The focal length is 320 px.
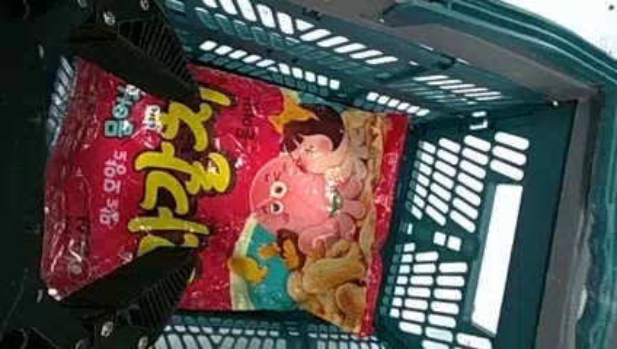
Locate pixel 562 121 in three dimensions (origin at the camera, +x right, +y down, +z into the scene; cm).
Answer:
(14.0, -2.9, 17.3)

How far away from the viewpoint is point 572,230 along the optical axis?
15.3 cm

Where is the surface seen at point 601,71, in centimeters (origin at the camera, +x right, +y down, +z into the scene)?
(13.4, -4.7, 14.4)

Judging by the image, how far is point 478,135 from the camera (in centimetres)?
22.7

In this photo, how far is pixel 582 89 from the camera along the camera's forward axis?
0.159 metres

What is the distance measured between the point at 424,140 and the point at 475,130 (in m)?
0.049

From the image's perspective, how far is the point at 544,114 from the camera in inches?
7.25

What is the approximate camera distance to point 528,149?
189 mm

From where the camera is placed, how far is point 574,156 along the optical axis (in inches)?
6.27

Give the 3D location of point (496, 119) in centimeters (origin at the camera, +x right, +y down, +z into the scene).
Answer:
(12.9, -3.7, 21.5)

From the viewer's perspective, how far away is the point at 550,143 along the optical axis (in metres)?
0.177

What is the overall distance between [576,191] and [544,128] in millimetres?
45

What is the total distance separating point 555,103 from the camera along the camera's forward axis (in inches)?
7.09

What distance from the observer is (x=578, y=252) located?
150mm
